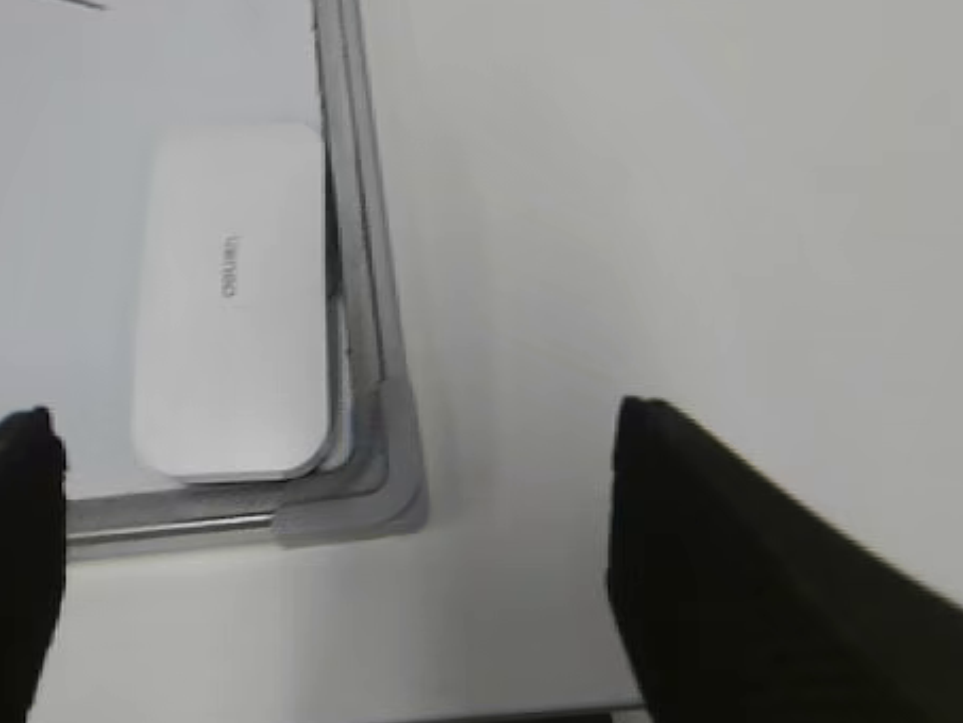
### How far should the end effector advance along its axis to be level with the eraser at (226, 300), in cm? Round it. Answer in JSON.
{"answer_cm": 20}

